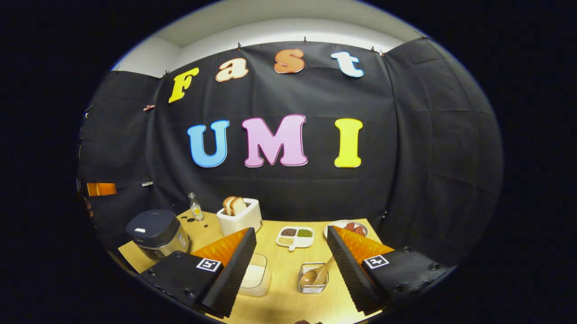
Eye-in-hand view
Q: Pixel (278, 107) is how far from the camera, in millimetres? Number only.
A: 751
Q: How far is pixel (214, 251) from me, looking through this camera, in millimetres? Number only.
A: 82
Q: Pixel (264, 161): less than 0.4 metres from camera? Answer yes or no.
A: No.
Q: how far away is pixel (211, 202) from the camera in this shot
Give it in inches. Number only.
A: 32.7
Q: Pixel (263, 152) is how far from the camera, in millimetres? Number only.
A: 784
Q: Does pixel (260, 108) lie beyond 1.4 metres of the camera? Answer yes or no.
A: No.
